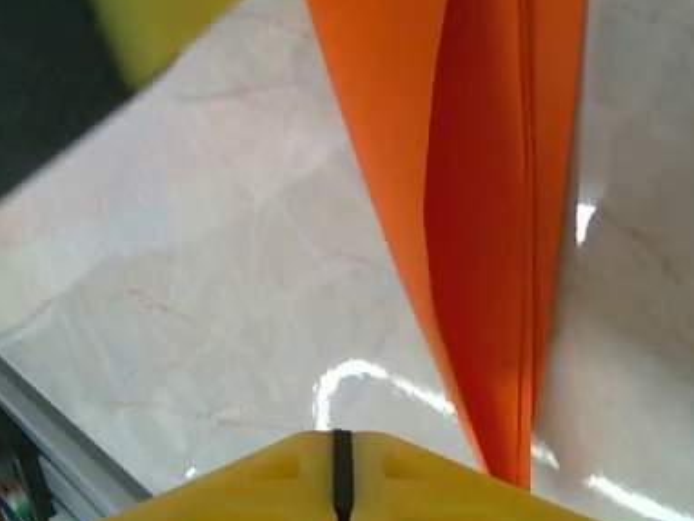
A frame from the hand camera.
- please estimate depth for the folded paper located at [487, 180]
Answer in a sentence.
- Judging by eye, the folded paper located at [487, 180] is 0.102 m from the camera.
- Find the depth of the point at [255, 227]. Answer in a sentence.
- The range from the camera to the point at [255, 227] is 0.151 m.
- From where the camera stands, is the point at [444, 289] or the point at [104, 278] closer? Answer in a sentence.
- For the point at [444, 289] versus the point at [104, 278], closer to the camera is the point at [444, 289].
